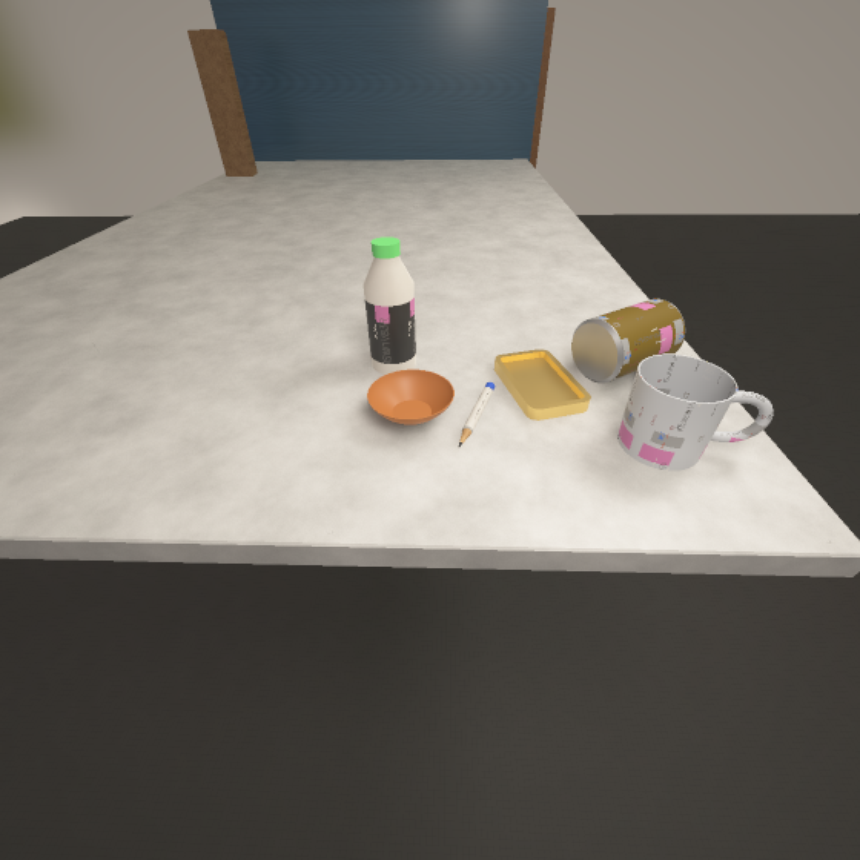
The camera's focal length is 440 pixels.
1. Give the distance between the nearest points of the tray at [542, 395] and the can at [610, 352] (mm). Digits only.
18
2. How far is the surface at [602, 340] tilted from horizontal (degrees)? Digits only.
89
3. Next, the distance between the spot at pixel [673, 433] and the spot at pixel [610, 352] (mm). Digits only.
131
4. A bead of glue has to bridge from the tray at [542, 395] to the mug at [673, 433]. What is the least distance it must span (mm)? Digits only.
39
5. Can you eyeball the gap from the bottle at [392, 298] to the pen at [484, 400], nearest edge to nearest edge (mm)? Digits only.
96
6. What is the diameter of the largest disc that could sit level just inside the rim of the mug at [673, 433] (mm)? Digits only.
76
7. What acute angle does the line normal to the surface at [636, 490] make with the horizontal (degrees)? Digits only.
90
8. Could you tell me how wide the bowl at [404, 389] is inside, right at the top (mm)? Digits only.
87
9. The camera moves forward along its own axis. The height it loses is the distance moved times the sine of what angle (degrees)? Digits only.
40
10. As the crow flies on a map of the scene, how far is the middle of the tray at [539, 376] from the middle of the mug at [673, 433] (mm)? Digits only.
140
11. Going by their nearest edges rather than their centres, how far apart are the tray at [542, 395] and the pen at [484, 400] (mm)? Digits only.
15
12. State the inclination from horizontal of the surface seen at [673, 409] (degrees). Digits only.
89
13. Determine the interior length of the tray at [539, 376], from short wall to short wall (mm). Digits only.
103
